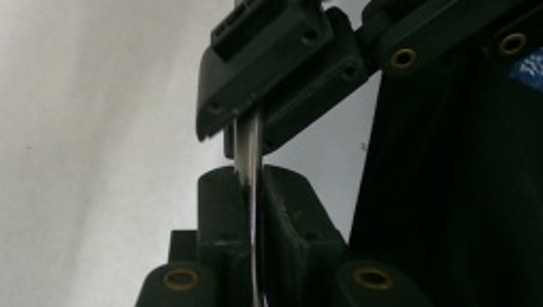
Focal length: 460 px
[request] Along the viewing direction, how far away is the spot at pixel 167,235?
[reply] 17.4 cm
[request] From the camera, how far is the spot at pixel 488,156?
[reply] 25.4 cm
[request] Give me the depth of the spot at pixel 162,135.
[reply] 18.0 cm
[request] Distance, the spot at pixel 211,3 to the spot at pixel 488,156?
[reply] 16.2 cm
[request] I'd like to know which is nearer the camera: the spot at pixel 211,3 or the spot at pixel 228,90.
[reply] the spot at pixel 228,90
